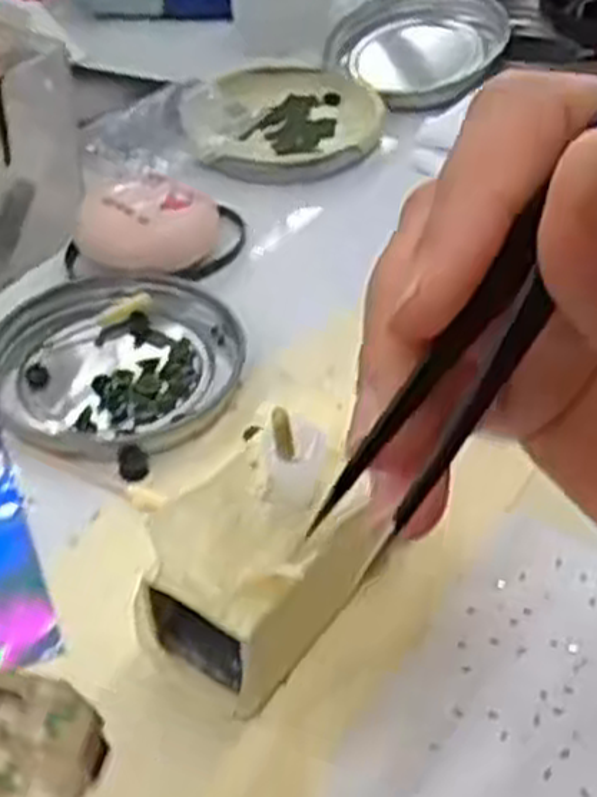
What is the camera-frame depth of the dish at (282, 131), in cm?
44.1
